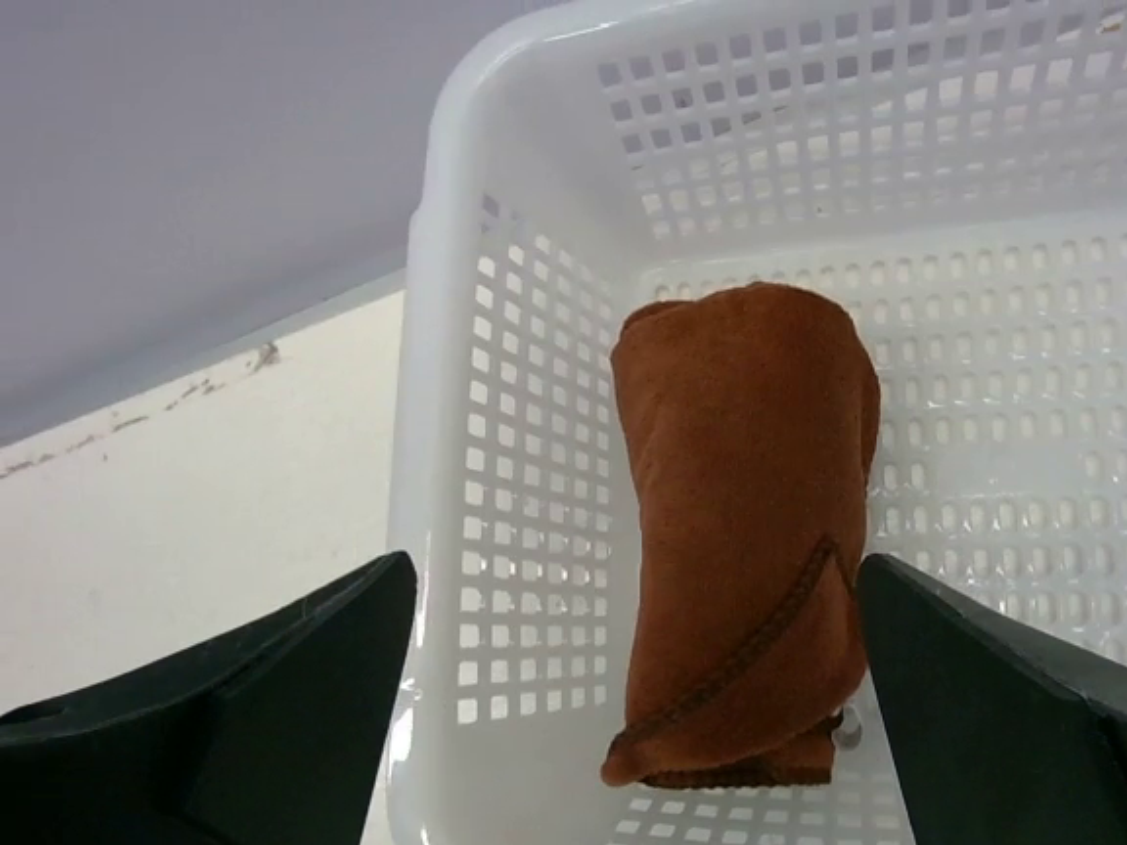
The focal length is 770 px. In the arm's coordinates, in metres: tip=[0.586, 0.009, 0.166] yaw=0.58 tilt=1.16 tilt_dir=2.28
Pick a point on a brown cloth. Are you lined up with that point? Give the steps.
Brown cloth: pixel (750, 382)
Spot straight below the gripper: (703, 606)
Error right in the image ≈ 0.015 m
Error up in the image ≈ 0.063 m
Image right, in the arm's axes = (cos(yaw), sin(yaw)) = (cos(0.58), sin(0.58)) = (0.836, 0.548)
Image up, in the arm's axes = (-sin(yaw), cos(yaw)) = (-0.548, 0.836)
Move = error right * image right + error up * image up = 0.015 * (0.836, 0.548) + 0.063 * (-0.548, 0.836) = (-0.022, 0.061) m
New position = tip + move = (0.586, 0.009) + (-0.022, 0.061) = (0.564, 0.070) m
Distance to move = sqrt((-0.022)^2 + 0.061^2) = 0.065 m
Lined up (within 0.02 m)? 0.065 >= 0.02, so no
